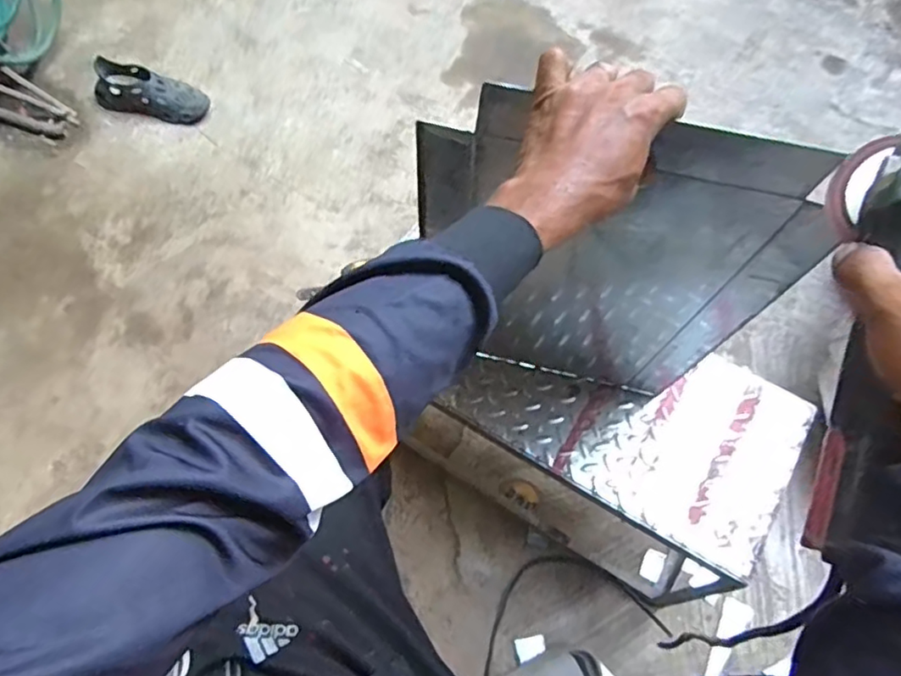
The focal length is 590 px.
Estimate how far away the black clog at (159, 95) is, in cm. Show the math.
Edges: (95, 81), (210, 106)
Real span ≈ 29.1 cm
Span in the image = √((210 − 95)² + (106 − 81)²) = 118 px
Distance = focal length × real span / span in the image = 590 × 29.1 / 118 = 145.5 cm
